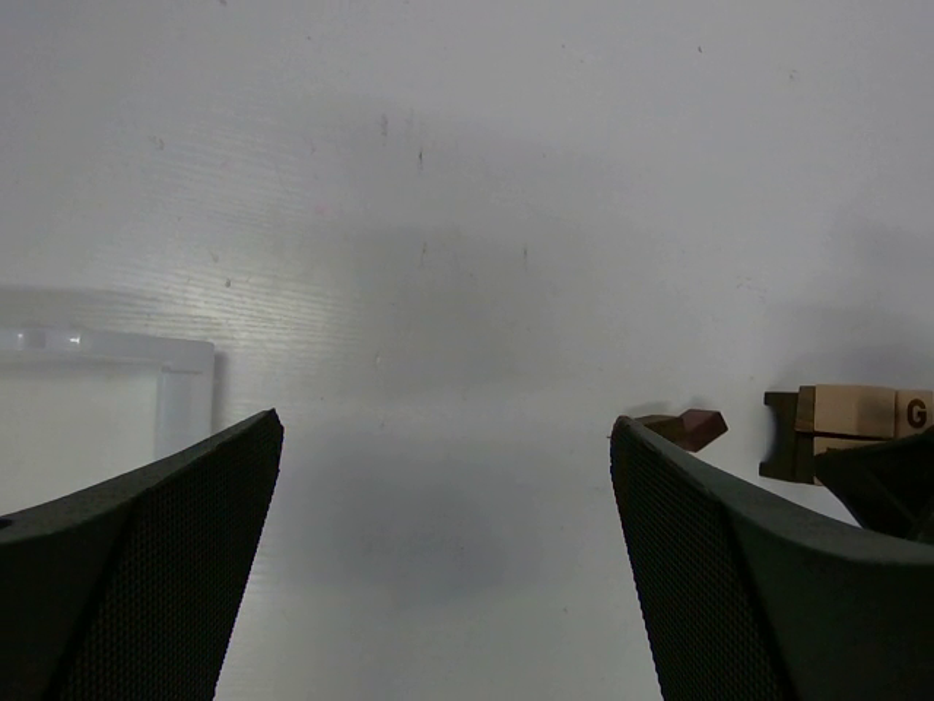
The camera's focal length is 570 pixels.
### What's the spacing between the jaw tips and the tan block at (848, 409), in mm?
Approximately 301 mm

